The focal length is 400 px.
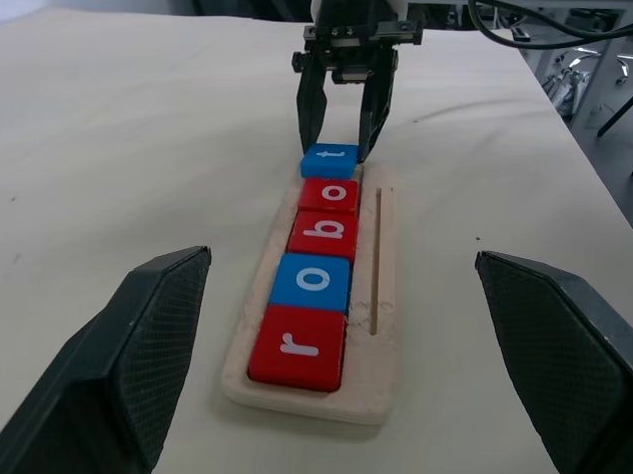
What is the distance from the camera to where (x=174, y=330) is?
76 millimetres

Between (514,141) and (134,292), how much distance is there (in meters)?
0.322

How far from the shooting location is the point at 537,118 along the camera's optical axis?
35.2 centimetres

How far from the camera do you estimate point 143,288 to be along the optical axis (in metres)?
0.070

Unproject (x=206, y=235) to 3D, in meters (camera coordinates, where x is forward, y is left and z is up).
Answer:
(0.217, 0.060, 0.001)

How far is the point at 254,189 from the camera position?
0.824 ft

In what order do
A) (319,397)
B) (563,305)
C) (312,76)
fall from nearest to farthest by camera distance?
(563,305), (319,397), (312,76)

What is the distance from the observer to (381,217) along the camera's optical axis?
0.725 feet

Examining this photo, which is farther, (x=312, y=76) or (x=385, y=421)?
(x=312, y=76)

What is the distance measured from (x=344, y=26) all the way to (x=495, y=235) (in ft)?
0.511

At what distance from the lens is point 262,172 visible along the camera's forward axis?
0.873 ft

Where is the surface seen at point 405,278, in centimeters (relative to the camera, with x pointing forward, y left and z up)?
(19.3, -4.3, -2.0)

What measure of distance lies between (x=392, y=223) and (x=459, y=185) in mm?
70

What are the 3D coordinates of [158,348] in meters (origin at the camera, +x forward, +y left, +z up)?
(0.069, 0.028, -0.020)

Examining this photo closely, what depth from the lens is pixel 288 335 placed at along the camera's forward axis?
0.148m

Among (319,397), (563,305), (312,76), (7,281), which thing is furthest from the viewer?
(312,76)

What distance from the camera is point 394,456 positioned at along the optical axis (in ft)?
0.425

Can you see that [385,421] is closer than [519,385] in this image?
No

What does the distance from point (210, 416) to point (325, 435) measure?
41 millimetres

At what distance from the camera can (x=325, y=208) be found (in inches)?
8.36

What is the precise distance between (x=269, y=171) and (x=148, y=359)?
0.212 metres

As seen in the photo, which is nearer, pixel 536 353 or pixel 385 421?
pixel 536 353

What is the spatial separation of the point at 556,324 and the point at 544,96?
1.331ft
